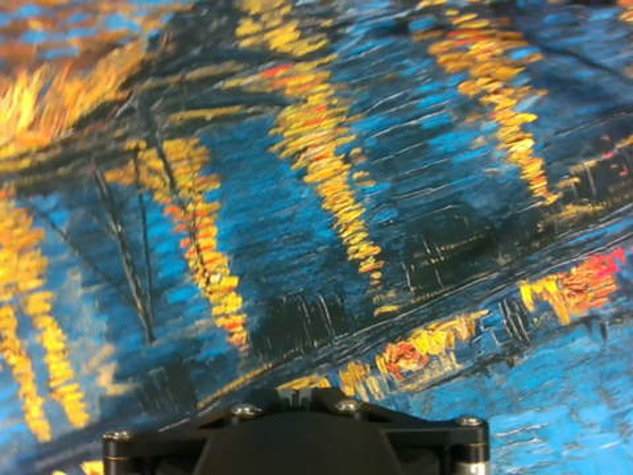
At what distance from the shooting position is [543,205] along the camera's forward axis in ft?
1.49

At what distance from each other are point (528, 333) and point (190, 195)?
0.27 m

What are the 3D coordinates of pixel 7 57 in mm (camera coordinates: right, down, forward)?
(-244, -142, 467)

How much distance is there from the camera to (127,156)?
45.9cm

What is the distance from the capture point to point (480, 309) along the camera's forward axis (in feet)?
1.45

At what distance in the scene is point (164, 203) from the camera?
0.46 meters

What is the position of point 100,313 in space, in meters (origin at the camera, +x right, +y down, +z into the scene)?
(-0.162, 0.057, 0.445)

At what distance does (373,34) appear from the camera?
18.39 inches

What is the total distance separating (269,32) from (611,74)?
26.3 cm

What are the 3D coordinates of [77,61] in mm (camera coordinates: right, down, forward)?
(-188, -138, 467)

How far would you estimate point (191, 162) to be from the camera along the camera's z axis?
0.46 meters

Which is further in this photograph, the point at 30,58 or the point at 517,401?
the point at 30,58

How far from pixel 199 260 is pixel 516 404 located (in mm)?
257

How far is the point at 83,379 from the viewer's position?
44.0 centimetres

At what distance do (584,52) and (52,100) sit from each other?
41.3cm

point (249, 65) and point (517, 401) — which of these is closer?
point (517, 401)

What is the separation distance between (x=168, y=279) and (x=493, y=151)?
0.27 metres

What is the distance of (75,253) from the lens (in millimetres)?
450

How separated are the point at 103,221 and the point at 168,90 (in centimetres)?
11.3

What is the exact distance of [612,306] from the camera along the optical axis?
1.464 ft

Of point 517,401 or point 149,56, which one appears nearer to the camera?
point 517,401
